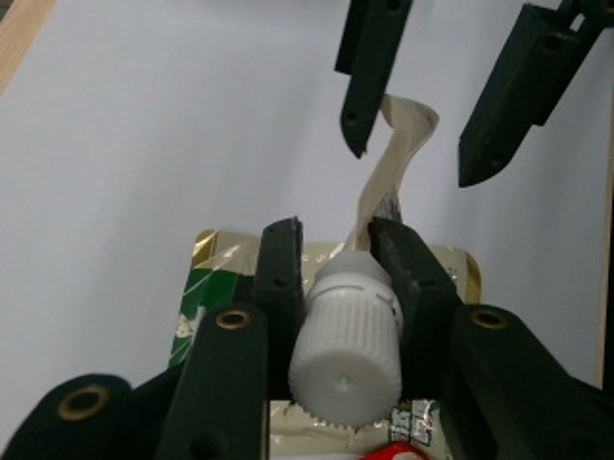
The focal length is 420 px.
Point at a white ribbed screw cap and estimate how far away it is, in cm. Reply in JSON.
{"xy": [344, 368], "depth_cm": 7.1}
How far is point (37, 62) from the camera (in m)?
0.393
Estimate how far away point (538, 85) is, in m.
0.102
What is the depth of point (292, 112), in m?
0.315
